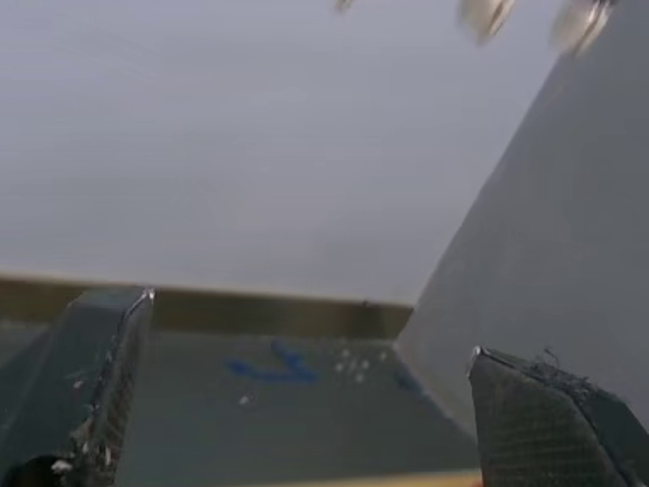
Straight-line distance, the surface at <542, 458> to the surface at <80, 329>: 5.7 centimetres.
Straight-line distance, the surface at <58, 360> to the surface at <636, 453>: 6.2 centimetres.
Straight-line distance, the surface at <557, 394> to the surface at <513, 426>: 1.0 centimetres.
The surface at <542, 458> appears at a camera distance of 8.2 centimetres.
Between the surface at <513, 426> and the surface at <58, 360>, the one more in the foreground is the surface at <58, 360>.
Relative to the camera, the surface at <557, 394> sits at a depth of 8.4 centimetres.
The z-distance from the camera to the surface at <545, 377> is 8.9 centimetres.
The camera sees the surface at <636, 453> at a depth of 7.2 centimetres.
